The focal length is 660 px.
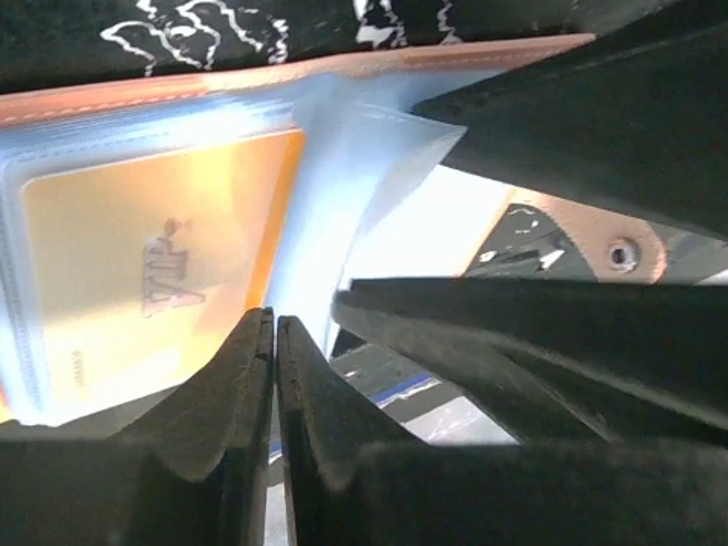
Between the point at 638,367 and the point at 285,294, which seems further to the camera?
the point at 285,294

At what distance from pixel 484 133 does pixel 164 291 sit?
0.077 m

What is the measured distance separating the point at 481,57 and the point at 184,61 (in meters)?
0.069

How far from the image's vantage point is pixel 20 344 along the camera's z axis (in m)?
0.141

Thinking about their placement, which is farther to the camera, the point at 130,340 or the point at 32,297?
the point at 130,340

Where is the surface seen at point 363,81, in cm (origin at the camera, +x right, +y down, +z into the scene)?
(0.0, -3.9, 13.4)

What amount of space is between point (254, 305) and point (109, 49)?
76 millimetres

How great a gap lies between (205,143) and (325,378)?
1.96 inches

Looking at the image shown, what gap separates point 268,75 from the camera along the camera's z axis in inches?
4.92

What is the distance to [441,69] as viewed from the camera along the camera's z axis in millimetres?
146

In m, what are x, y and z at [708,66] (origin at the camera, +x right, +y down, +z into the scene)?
(0.055, -0.033, 0.111)

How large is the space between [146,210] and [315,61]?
0.144 ft

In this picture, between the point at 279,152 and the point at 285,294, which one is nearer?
the point at 279,152

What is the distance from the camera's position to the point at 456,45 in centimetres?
14.5

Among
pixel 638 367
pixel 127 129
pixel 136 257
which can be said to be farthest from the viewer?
pixel 136 257

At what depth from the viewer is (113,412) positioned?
181mm

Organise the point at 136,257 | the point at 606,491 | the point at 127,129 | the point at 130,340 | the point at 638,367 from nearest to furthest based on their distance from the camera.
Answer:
1. the point at 606,491
2. the point at 638,367
3. the point at 127,129
4. the point at 136,257
5. the point at 130,340

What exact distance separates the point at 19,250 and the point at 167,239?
2.9 cm

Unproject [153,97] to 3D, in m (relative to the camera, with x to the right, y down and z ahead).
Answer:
(-0.038, -0.032, 0.115)

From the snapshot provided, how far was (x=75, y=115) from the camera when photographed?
10.8 cm

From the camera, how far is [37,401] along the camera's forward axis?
0.161m

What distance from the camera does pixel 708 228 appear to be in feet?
0.485

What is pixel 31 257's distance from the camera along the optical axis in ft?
0.395
